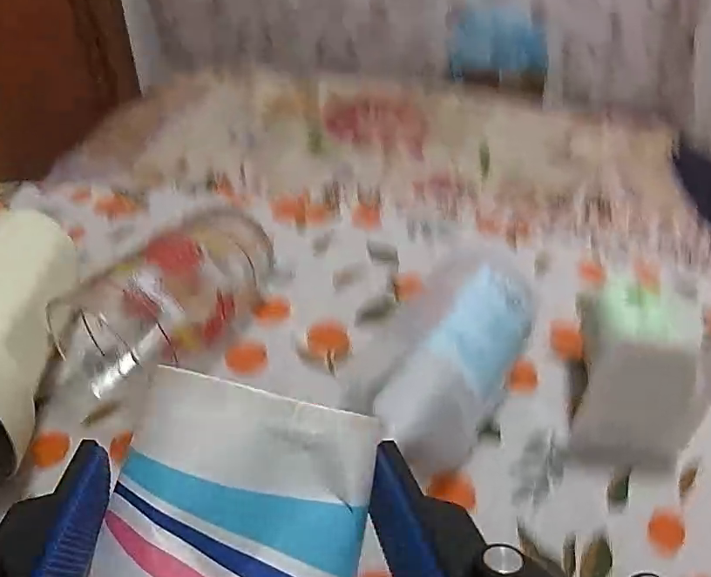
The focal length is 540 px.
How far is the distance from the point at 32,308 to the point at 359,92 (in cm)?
121.7

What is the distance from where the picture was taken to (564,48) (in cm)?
176.1

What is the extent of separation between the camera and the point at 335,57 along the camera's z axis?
1984 mm

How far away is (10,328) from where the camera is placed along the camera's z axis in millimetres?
184

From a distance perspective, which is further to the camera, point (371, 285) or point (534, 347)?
point (371, 285)

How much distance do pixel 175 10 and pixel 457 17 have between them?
113.2 centimetres

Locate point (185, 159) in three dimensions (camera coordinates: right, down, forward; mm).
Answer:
(-315, -249, 964)

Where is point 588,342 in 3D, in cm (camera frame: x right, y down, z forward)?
(11.1, 2.3, 23.5)

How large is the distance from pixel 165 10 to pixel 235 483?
7.648 ft

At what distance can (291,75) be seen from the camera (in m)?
1.38

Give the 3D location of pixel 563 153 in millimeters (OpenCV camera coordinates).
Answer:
(456, -288, 1072)

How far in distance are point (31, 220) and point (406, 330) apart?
0.20 meters

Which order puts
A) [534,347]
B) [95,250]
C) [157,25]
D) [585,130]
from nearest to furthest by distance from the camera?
[534,347] < [95,250] < [585,130] < [157,25]

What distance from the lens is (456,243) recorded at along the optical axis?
33.2 cm

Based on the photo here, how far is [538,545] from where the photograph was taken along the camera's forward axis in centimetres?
18.3

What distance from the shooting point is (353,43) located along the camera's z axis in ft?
6.35

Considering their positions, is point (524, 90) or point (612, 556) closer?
point (612, 556)

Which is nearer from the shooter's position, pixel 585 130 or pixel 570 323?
pixel 570 323

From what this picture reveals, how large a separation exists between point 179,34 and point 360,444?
2.31 metres

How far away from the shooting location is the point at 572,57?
1772 millimetres

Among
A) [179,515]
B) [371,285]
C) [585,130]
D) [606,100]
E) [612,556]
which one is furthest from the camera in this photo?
[606,100]

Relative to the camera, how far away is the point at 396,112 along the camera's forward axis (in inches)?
47.49
